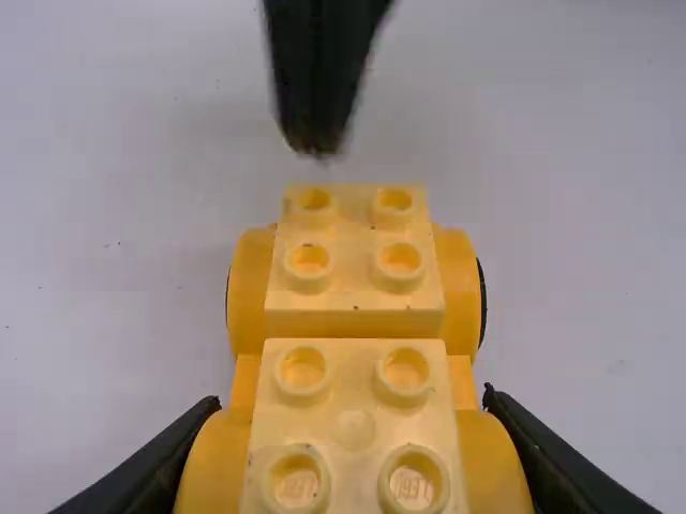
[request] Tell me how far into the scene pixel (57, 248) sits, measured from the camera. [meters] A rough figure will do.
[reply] That's 0.14 meters.
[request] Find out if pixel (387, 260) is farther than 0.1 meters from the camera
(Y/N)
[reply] N
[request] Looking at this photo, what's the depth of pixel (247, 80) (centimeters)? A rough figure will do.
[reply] It's roughly 20 centimeters from the lens.
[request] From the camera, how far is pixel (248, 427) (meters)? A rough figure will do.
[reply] I'd estimate 0.07 meters.
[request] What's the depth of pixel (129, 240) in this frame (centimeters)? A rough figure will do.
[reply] It's about 14 centimeters away.
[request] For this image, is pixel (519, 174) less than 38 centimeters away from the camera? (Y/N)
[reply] Y
